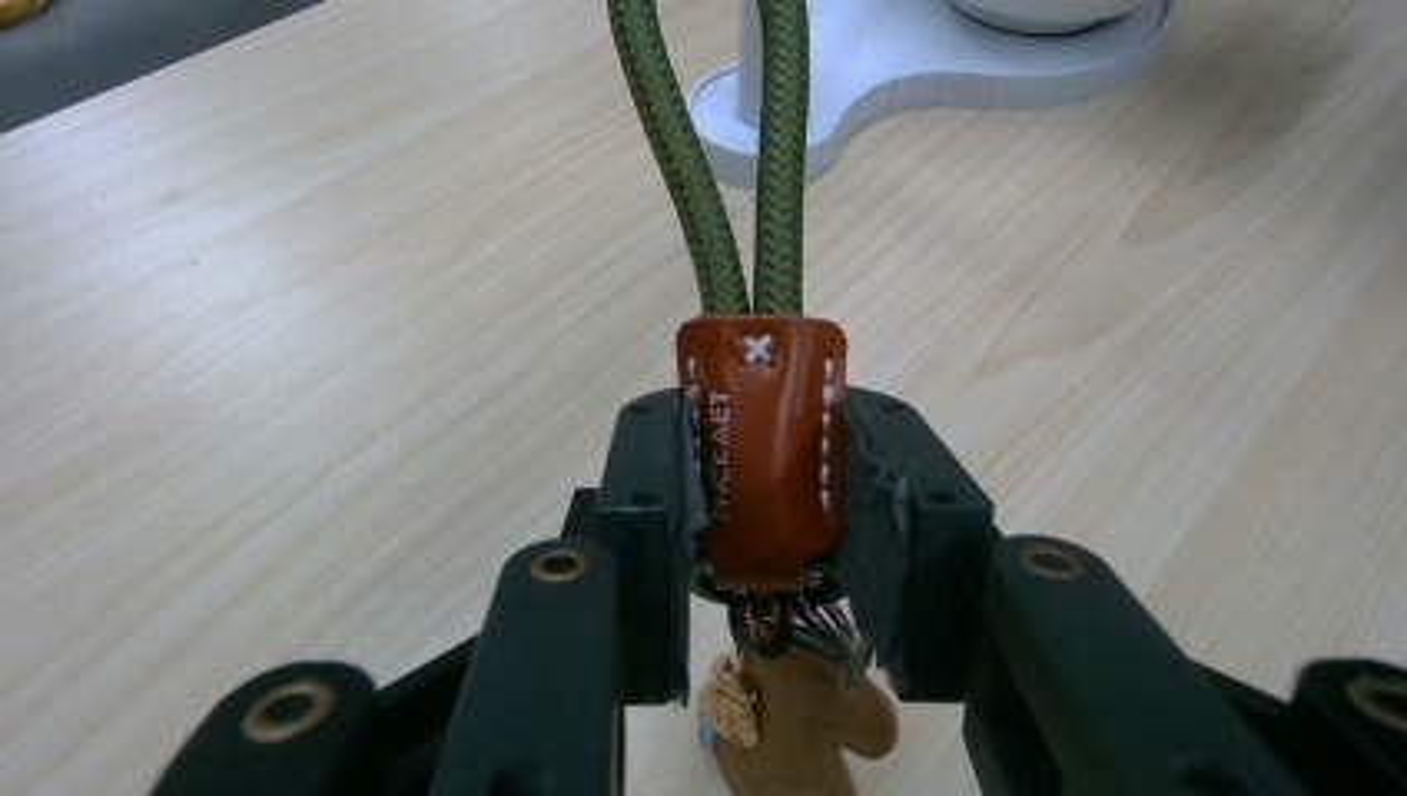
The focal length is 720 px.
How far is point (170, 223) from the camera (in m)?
0.256
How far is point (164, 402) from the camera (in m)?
0.216
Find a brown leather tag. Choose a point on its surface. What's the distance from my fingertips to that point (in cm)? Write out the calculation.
Where the fingertips would meet: at (768, 438), depth ≈ 11.2 cm
Brown leather tag: at (758, 359), depth ≈ 8.6 cm
Forward = object depth - fingertip depth = 8.6 - 11.2 = -2.6 cm
Right of the fingertips ≈ -0.4 cm
Down from the fingertips ≈ -1.1 cm
Distance = sqrt(forward^2 + right^2 + down^2) = sqrt((-2.6)^2 + (-0.4)^2 + (-1.1)^2) = 2.9 cm
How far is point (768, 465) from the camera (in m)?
0.086
